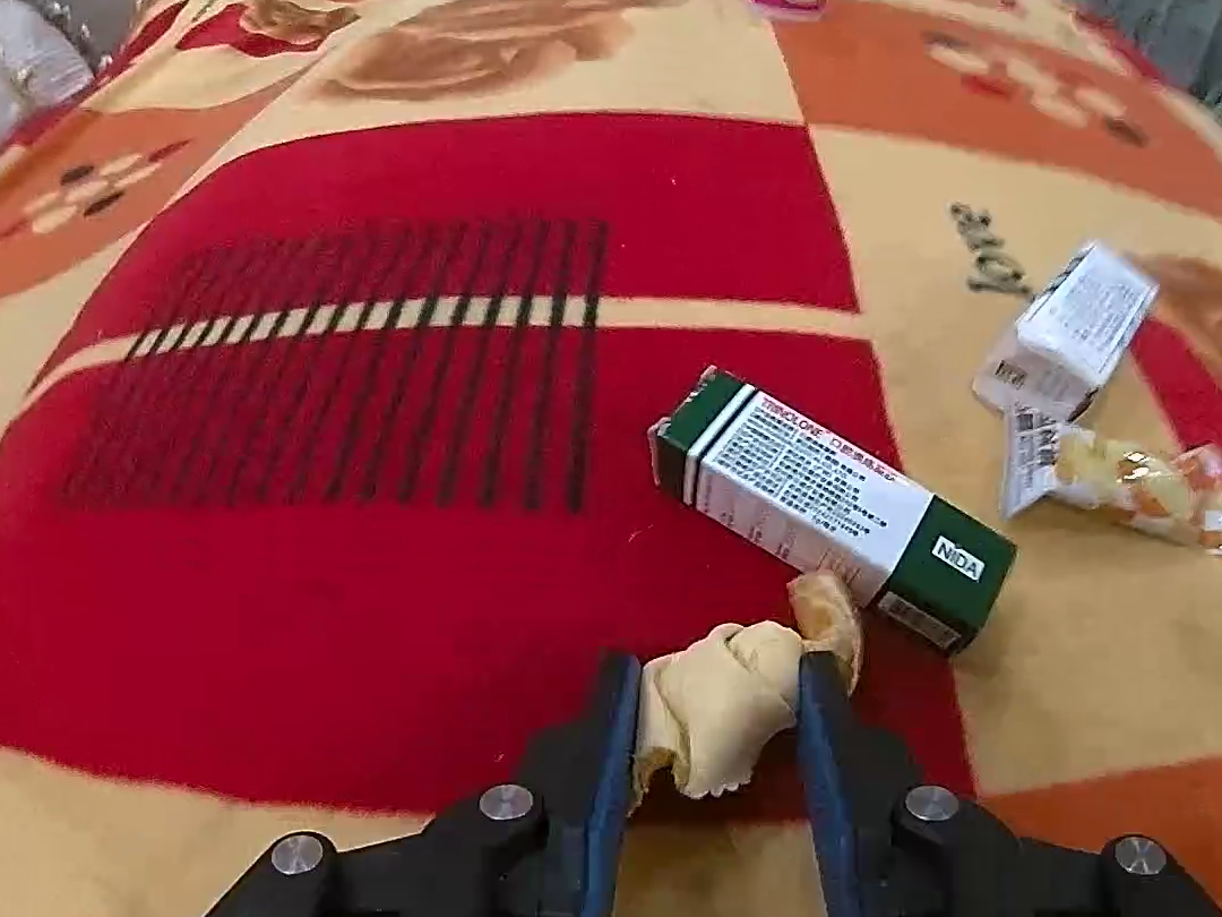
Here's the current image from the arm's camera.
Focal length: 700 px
Is the box at (734, 455) too wide to fit between gripper fingers opened all the way to 0.049 m? Return JSON.
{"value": false}
With the snack wrapper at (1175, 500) as the goal, is the required motion of the box at (734, 455) to the left or to the right in the image? Return JSON.
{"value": "right"}
